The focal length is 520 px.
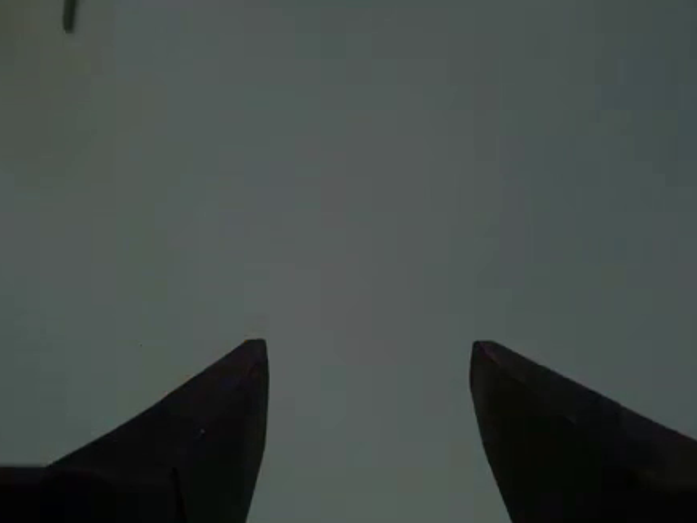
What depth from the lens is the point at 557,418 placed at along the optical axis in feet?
0.25

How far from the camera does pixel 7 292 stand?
263 mm

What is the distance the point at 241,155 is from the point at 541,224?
123mm

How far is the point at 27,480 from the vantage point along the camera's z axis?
34mm

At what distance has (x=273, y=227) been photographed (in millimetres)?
219

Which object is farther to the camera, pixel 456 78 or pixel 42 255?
pixel 42 255

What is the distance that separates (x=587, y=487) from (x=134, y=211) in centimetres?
22.0

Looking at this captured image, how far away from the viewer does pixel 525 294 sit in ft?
0.64

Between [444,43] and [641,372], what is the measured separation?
5.41 inches

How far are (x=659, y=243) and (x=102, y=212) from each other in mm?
232

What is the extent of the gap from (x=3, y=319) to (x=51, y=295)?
0.04 meters

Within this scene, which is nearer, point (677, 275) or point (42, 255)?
point (677, 275)

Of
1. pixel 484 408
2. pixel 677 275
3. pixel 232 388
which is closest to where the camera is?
pixel 232 388

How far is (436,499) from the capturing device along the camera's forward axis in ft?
0.69

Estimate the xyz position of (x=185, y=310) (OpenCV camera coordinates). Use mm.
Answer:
(-74, 22, 234)

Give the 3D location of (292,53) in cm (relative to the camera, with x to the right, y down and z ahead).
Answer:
(-2.3, -8.4, 21.1)

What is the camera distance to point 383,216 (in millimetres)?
206

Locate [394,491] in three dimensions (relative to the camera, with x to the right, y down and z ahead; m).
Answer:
(0.019, 0.096, 0.214)

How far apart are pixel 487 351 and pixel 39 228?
0.24 metres

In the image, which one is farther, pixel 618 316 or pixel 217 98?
pixel 217 98

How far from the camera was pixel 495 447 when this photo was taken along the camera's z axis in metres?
0.10

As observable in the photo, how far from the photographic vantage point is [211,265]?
0.23m

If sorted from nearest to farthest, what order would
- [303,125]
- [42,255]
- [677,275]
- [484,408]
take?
1. [484,408]
2. [677,275]
3. [303,125]
4. [42,255]
